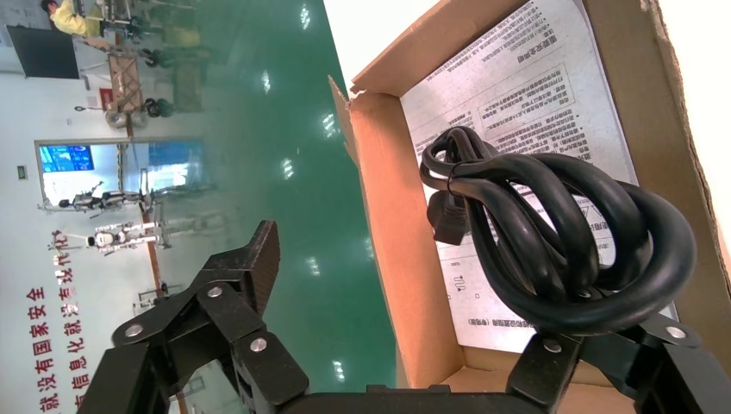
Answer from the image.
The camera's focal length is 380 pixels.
Q1. Check whether the distance from the camera to the printed instruction sheet at (534, 78) exceeds 50cm.
a) Yes
b) No
A1. b

Q2. Check whether the distance from the camera to the surface at (560, 37) exceeds 9.7cm.
a) No
b) Yes
A2. b

Q3. Check whether the distance from the camera to the surface at (262, 241) exceeds 7cm.
a) No
b) Yes
A3. b

Q4. Check whether the distance from the camera to the surface at (353, 74) exceeds 14cm.
a) Yes
b) No
A4. a

Q5. Check whether the distance from the camera to the surface at (434, 80) exceeds 20cm.
a) Yes
b) No
A5. a

